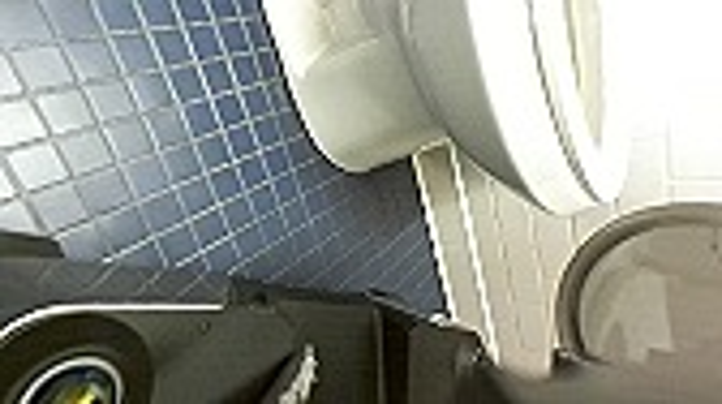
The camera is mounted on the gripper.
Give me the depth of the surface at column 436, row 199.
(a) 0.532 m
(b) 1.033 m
b
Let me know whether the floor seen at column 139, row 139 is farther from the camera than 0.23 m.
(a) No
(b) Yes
b
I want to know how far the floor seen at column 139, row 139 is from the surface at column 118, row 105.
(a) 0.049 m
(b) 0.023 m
a
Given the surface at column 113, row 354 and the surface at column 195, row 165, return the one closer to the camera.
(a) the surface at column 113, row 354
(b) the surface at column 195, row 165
a
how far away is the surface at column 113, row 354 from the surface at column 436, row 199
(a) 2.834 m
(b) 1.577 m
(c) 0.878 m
c
